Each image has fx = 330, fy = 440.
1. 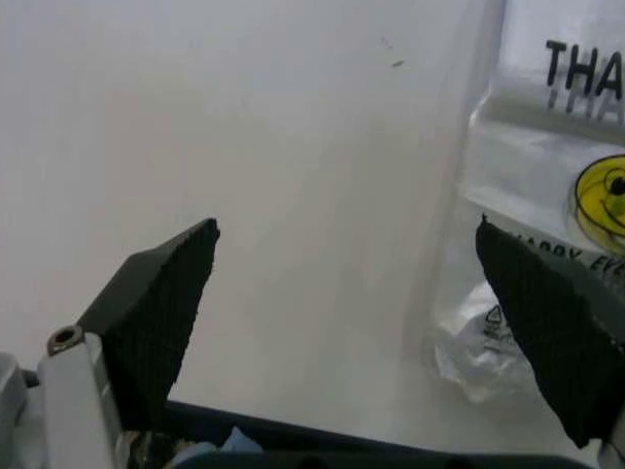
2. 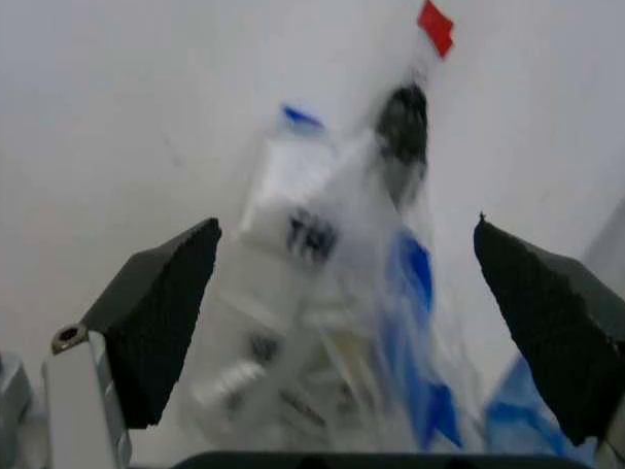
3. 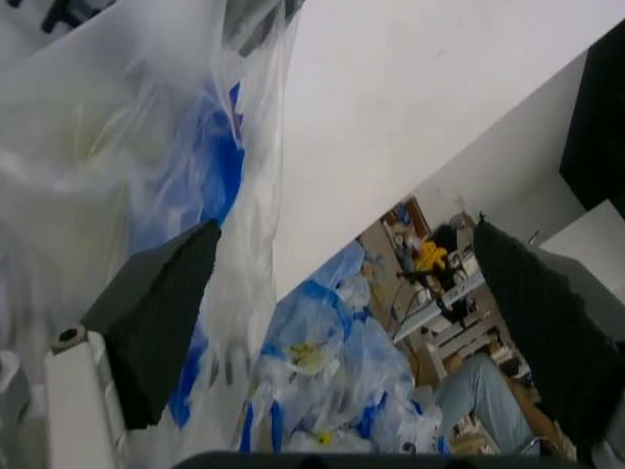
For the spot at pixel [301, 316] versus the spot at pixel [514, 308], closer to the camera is the spot at pixel [514, 308].
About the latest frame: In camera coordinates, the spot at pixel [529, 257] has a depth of 3.7 inches.
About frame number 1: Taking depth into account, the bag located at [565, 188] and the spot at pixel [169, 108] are 16.2 inches apart.
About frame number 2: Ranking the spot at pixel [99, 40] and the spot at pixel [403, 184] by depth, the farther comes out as the spot at pixel [403, 184].
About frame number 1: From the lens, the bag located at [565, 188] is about 12.6 inches away.
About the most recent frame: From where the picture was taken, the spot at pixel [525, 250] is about 3.8 inches away.
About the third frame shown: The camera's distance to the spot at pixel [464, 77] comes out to 19.9 inches.
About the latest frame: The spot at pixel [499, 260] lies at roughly 4.2 inches from the camera.
